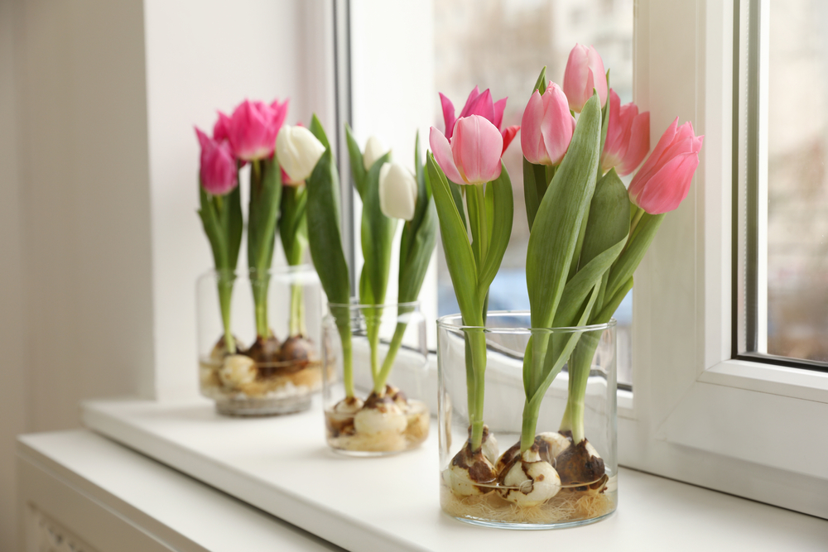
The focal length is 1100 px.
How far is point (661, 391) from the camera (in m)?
0.909
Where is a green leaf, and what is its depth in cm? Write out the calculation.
Position in the image: (562, 217)
Edges: (532, 326), (595, 96)
Apparent span = sqrt((595 - 532)**2 + (326 - 96)**2) = 238 px
Real span ~ 16.6 cm
Depth = focal length * real span / apparent span = 1100 * 16.6 / 238 = 76.7 cm
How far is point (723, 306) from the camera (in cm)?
87.0
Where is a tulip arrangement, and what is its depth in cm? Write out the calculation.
Position in the image: (558, 257)
Edges: (512, 512), (591, 49)
Apparent span = sqrt((591 - 512)**2 + (512 - 49)**2) = 470 px
Real span ~ 33.7 cm
Depth = focal length * real span / apparent span = 1100 * 33.7 / 470 = 78.9 cm
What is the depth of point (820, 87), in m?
0.822
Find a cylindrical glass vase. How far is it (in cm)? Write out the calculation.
Position in the image: (523, 429)
Edges: (510, 312), (541, 527)
Apparent span = sqrt((541 - 510)**2 + (527 - 312)**2) = 217 px
Real span ~ 15.9 cm
Depth = focal length * real span / apparent span = 1100 * 15.9 / 217 = 80.6 cm
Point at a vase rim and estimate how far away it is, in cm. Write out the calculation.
Position in the image: (517, 328)
Edges: (437, 322), (614, 325)
Apparent span = sqrt((614 - 437)**2 + (325 - 322)**2) = 177 px
Real span ~ 13.6 cm
Depth = focal length * real span / apparent span = 1100 * 13.6 / 177 = 84.5 cm
